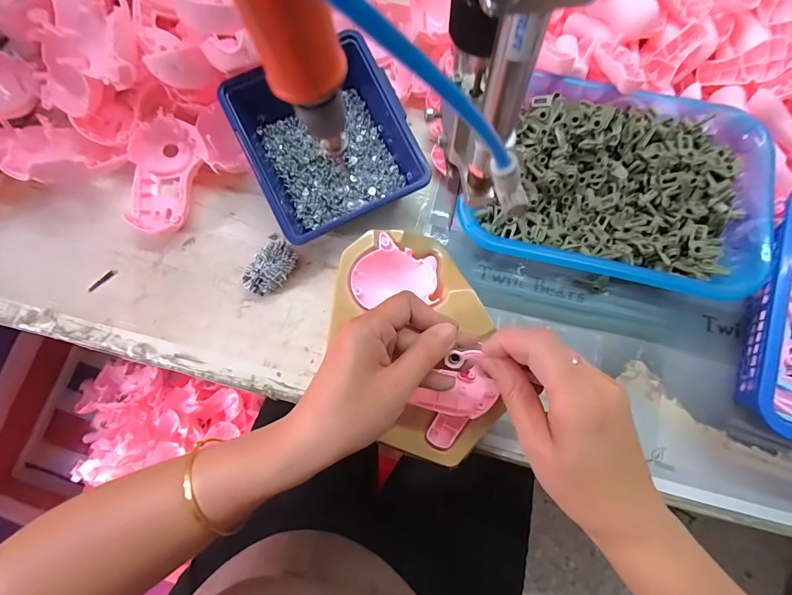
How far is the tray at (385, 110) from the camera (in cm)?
36.6
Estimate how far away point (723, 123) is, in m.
0.318
